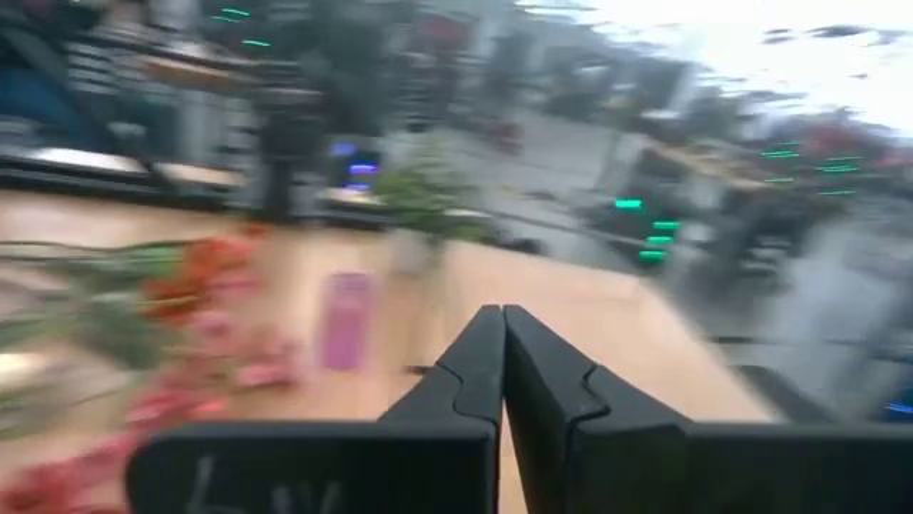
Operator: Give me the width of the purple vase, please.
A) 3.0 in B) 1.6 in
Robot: B
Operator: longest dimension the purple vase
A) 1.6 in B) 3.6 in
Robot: B
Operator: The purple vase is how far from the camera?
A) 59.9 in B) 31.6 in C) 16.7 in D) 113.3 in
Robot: C
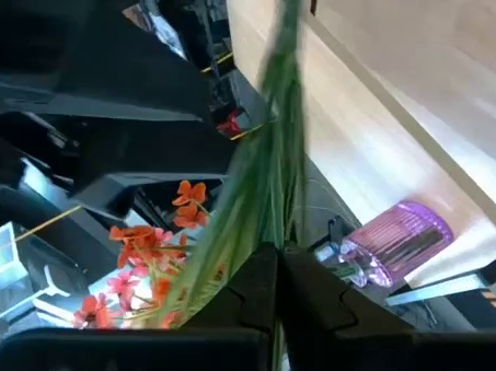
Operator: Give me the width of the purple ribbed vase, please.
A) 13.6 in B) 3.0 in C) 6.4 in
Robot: B
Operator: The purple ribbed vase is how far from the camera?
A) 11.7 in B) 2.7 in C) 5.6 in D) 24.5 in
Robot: A
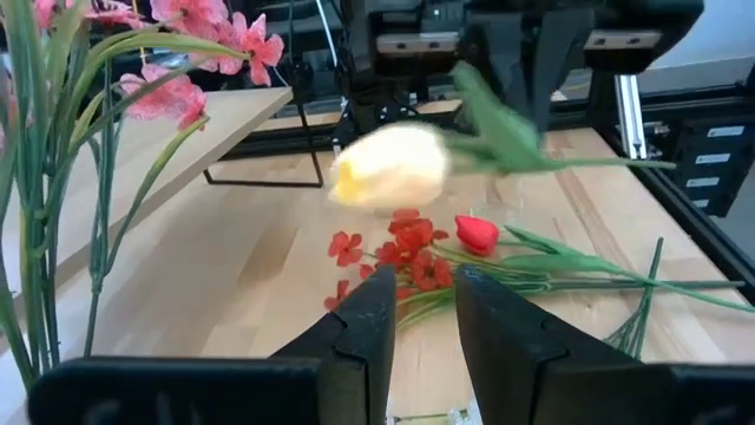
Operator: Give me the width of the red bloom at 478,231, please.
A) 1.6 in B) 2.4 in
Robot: A
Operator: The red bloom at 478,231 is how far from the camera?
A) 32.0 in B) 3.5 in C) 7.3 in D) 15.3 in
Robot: D
